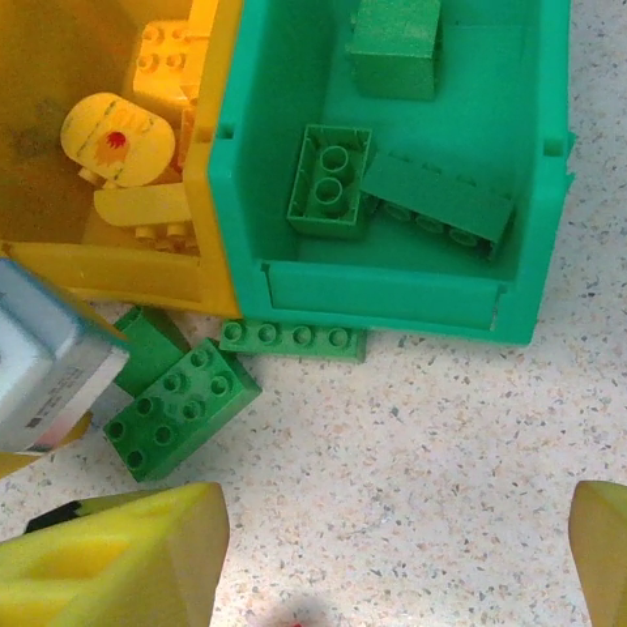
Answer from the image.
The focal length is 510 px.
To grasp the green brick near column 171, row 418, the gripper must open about 0.03 m.
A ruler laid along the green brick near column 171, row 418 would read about 0.06 m.
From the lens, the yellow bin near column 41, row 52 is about 0.24 m away.
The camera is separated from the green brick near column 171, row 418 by 0.22 m.
